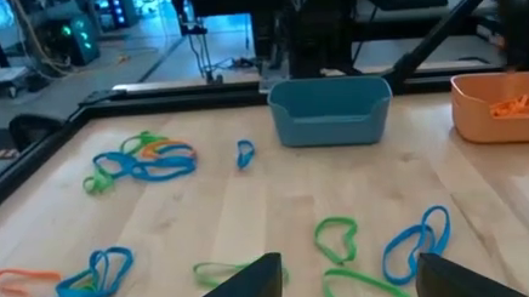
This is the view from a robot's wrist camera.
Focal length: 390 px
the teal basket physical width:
14.1 centimetres
